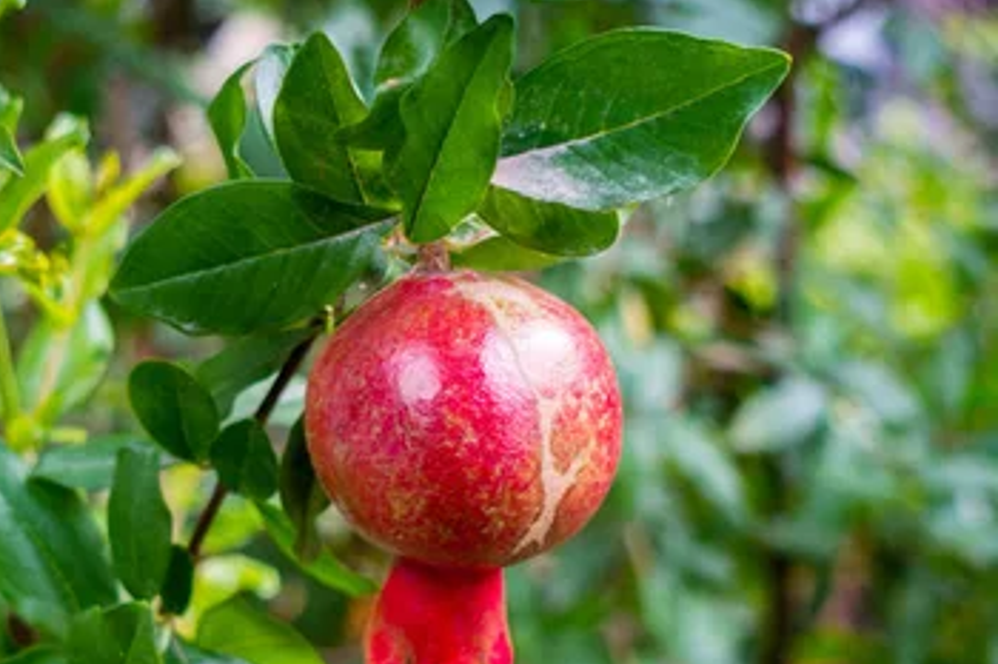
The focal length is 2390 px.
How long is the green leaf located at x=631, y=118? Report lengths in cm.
5.5
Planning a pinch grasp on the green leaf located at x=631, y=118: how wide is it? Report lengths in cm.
3.1
